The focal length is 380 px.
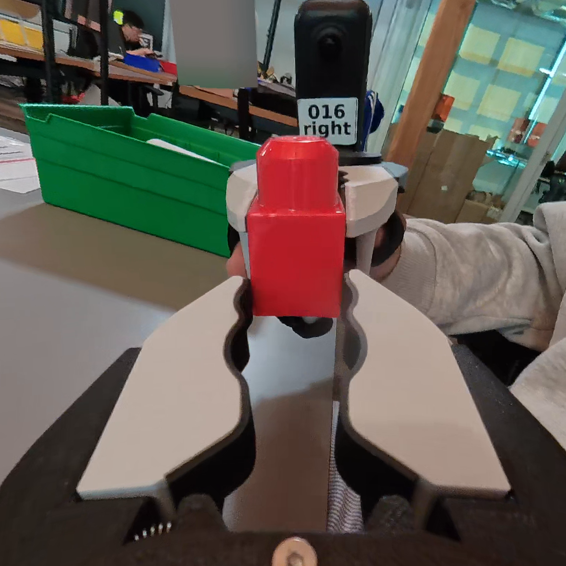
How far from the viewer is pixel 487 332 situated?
1.306 feet

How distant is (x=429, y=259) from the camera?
1.146 feet

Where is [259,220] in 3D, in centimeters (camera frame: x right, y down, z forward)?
(-0.7, -1.9, 12.2)

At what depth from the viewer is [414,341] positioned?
0.303ft

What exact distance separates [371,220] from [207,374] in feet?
0.303

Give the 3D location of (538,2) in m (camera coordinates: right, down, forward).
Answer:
(3.178, -3.444, 4.747)

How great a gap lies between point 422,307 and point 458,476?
0.305 m

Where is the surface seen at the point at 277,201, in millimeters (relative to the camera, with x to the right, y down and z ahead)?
(-1, -25, 123)

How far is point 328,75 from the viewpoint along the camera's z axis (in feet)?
0.791

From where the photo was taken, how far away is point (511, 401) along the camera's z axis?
7.5cm

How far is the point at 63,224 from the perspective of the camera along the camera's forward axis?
0.423m

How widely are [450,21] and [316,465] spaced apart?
2916 millimetres

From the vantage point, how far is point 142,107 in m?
3.862

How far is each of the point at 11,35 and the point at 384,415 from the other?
309.9 centimetres

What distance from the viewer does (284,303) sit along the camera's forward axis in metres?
0.133

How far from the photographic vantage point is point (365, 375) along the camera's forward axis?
0.082m
